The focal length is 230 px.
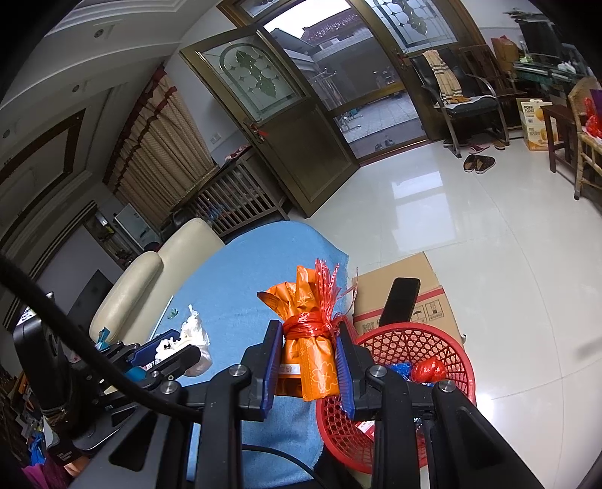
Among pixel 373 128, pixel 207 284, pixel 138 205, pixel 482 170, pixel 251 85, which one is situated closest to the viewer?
pixel 207 284

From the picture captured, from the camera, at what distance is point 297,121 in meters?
1.932

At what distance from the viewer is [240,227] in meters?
2.684

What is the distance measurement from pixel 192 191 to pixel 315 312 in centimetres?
278.4

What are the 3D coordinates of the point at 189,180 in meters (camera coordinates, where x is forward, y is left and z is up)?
(3.125, 1.802, 1.326)

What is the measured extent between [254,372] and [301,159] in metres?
2.257

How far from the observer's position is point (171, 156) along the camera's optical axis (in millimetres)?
2830

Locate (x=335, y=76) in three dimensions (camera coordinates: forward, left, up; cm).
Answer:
(194.3, -34.4, 212.0)

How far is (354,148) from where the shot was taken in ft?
8.683

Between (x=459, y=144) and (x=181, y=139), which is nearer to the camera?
(x=459, y=144)

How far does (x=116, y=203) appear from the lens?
3641 mm

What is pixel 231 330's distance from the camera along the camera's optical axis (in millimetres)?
527

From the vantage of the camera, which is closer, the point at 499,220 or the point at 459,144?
the point at 499,220

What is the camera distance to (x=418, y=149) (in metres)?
2.046

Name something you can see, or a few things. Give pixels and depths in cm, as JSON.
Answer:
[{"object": "brown cardboard box", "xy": [376, 287], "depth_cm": 61.3}]

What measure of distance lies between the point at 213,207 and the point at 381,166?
199.3 cm

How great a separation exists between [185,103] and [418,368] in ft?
11.393

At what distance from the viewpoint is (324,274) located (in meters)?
0.124
